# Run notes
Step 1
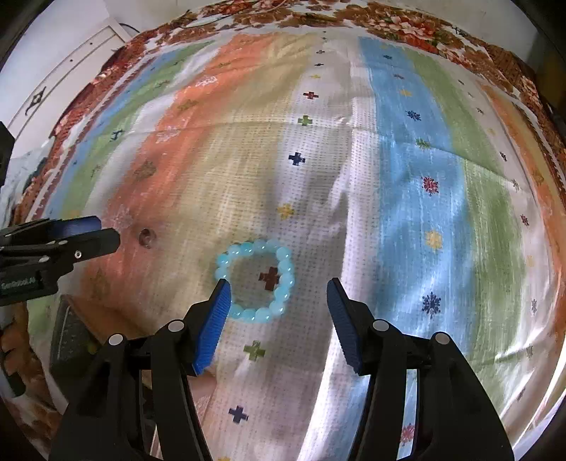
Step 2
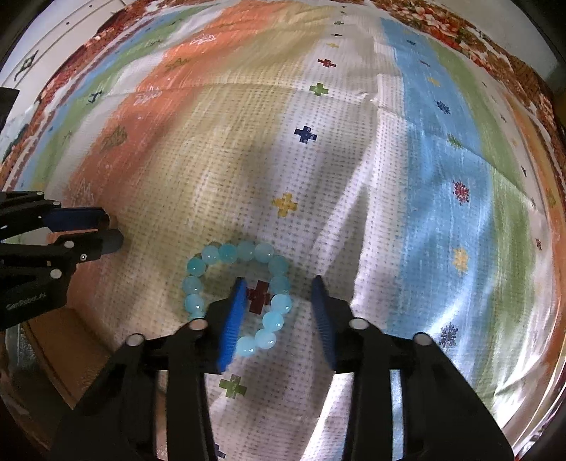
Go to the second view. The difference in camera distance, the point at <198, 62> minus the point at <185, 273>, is 3 in.
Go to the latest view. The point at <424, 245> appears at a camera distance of 5 in.
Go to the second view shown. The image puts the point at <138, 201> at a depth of 5 in.
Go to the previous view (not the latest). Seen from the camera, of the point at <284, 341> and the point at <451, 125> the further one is the point at <451, 125>.
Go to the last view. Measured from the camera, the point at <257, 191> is 5 in away.
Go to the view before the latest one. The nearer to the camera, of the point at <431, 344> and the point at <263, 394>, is the point at <431, 344>.
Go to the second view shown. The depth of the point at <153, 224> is 5 in.
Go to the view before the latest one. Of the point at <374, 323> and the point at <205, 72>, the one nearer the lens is the point at <374, 323>.
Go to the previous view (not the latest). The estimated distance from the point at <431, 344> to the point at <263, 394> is 5 in.
